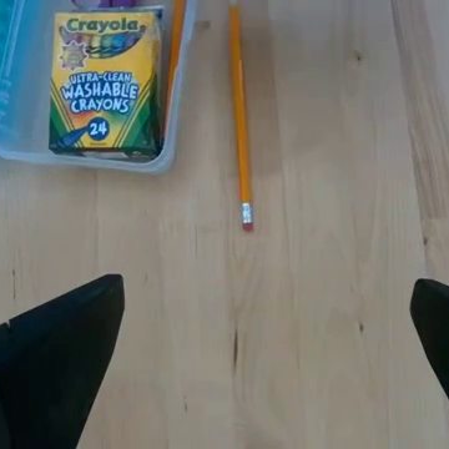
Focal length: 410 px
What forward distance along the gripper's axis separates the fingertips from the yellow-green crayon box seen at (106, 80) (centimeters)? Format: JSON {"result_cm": 19.4}
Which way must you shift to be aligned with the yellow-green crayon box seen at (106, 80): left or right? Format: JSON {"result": "left"}
